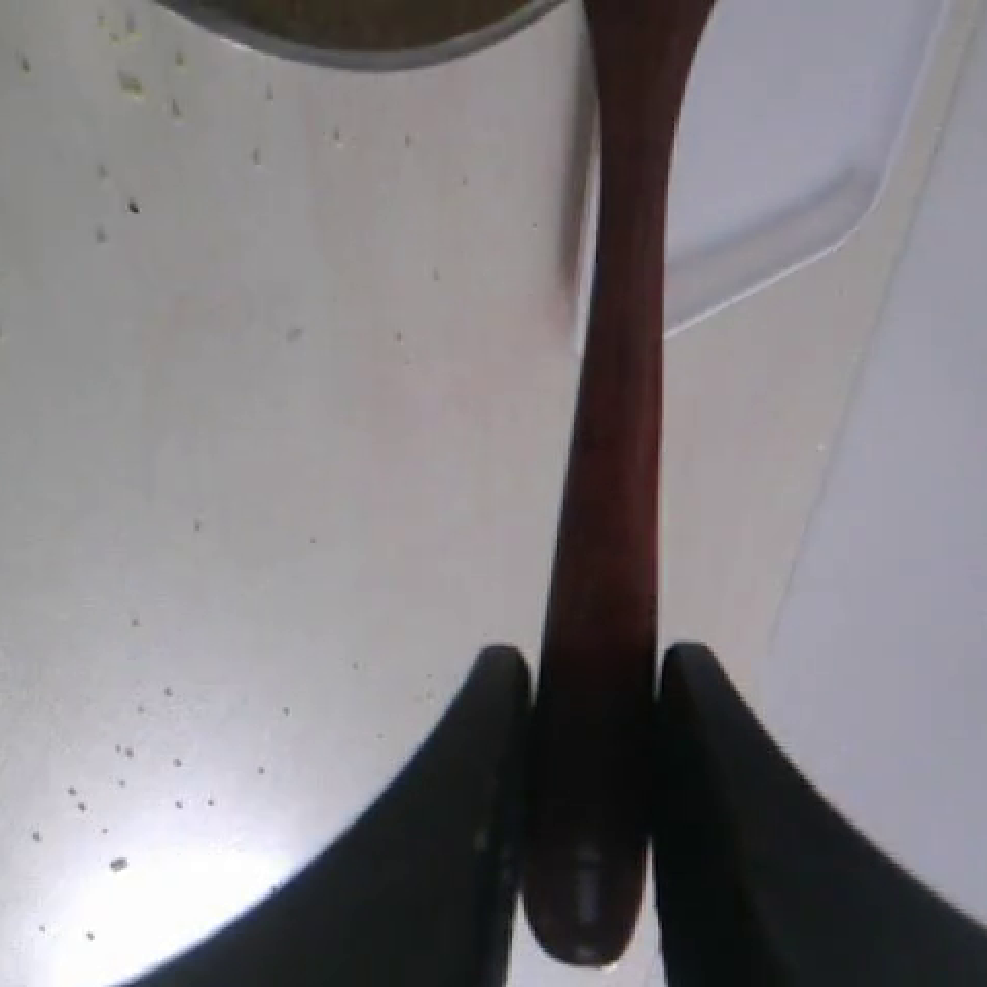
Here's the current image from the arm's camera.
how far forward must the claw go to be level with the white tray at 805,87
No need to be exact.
roughly 12 in

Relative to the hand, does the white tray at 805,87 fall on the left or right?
right

